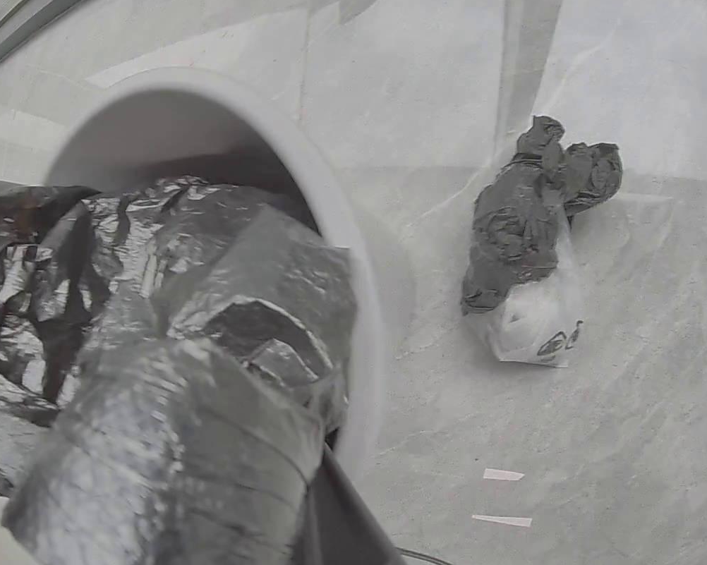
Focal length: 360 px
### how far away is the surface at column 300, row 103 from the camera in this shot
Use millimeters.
The depth is 367 mm.

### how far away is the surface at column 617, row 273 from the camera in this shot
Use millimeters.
The depth is 289 mm.

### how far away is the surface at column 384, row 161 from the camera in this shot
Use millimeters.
The depth is 346 mm.

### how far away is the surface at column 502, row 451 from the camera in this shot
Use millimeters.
The depth is 322 mm.

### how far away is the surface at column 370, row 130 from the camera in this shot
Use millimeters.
The depth is 348 mm.

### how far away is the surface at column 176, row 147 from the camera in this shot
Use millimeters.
The depth is 147 mm.

